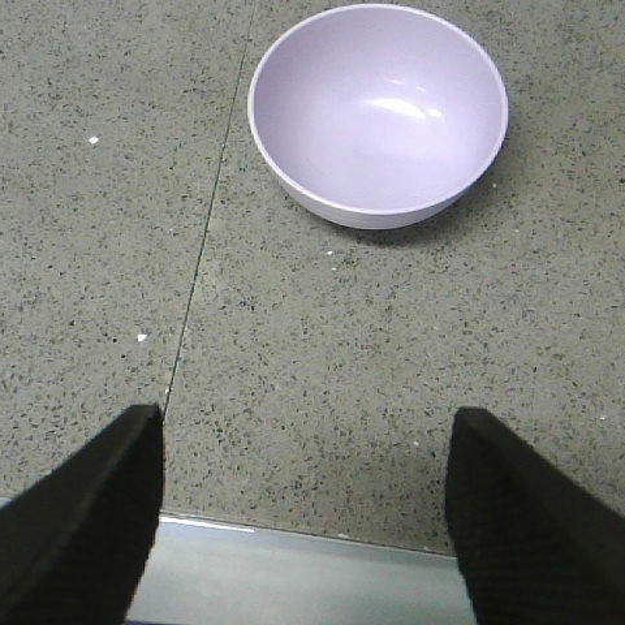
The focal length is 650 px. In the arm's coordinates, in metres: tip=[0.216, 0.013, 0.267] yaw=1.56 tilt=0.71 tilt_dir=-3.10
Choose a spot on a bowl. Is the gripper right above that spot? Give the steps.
Bowl: at (379, 103)
Where the gripper would land: (319, 496)
Error right in the picture ≈ 0.033 m
Error up in the picture ≈ 0.221 m
Picture right, in the arm's axes = (cos(yaw), sin(yaw)) = (cos(1.56), sin(1.56)) = (0.011, 1.000)
Picture up, in the arm's axes = (-sin(yaw), cos(yaw)) = (-1.000, 0.011)
Move = error right · picture right + error up · picture up = 0.033 · (0.011, 1.000) + 0.221 · (-1.000, 0.011) = (-0.221, 0.035) m
New position = tip + move = (0.216, 0.013) + (-0.221, 0.035) = (-0.005, 0.048) m
Distance to move = √((-0.221)² + 0.035²) = 0.224 m
Lined up (within 0.02 m)? 0.224 ≥ 0.02, so no
